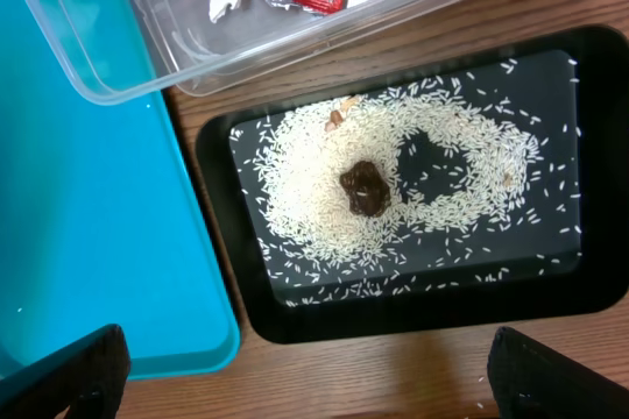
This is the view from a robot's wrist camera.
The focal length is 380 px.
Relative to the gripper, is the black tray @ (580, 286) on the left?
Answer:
no
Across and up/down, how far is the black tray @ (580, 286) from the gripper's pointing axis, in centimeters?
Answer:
20.6 cm to the right, 10.1 cm down
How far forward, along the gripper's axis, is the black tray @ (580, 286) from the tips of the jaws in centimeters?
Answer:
16.3 cm
